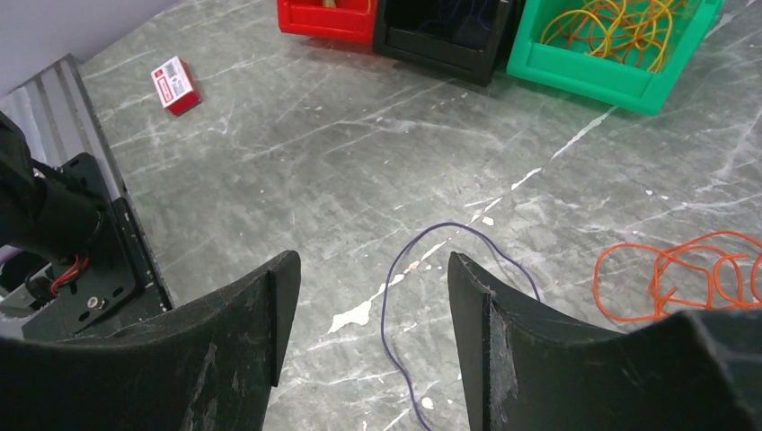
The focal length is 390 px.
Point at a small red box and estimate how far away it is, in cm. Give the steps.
Position in the image: (172, 81)
Edge pixels: (159, 94), (193, 79)
Apparent size = √((193 − 159)² + (94 − 79)²) = 37 px
Real size ≈ 4.2 cm
Depth = focal length × real size / apparent size = 390 × 4.2 / 37 = 44.3 cm
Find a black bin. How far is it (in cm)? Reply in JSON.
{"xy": [451, 22], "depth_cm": 40.3}
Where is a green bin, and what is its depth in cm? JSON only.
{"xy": [553, 65], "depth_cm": 31.2}
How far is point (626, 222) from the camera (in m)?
0.29
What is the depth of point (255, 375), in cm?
10.1
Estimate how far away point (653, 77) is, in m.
0.28
